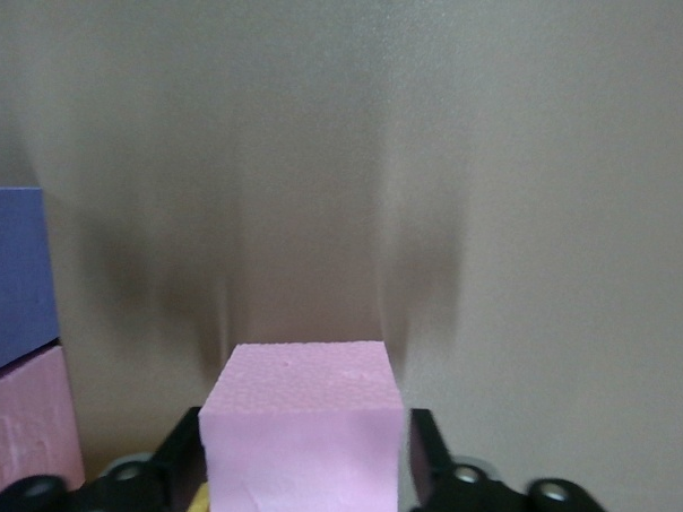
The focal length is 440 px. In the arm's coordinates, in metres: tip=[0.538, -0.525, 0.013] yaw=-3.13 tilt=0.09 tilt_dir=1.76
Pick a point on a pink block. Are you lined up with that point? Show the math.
Pink block: pixel (301, 436)
Where the gripper would land: (309, 441)
Error right in the image ≈ 0.000 m
Error up in the image ≈ 0.027 m
Image right, in the arm's axes = (cos(yaw), sin(yaw)) = (cos(-3.13), sin(-3.13)) = (-1.000, -0.012)
Image up, in the arm's axes = (-sin(yaw), cos(yaw)) = (0.012, -1.000)
Move = error right × image right + error up × image up = 0.000 × (-1.000, -0.012) + 0.027 × (0.012, -1.000) = (0.000, -0.027) m
Goal = tip + move = (0.538, -0.525) + (0.000, -0.027) = (0.538, -0.552) m
Distance to move = √(0.000² + (-0.027)²) = 0.027 m
Lined up (within 0.02 m)? 0.027 ≥ 0.02, so no
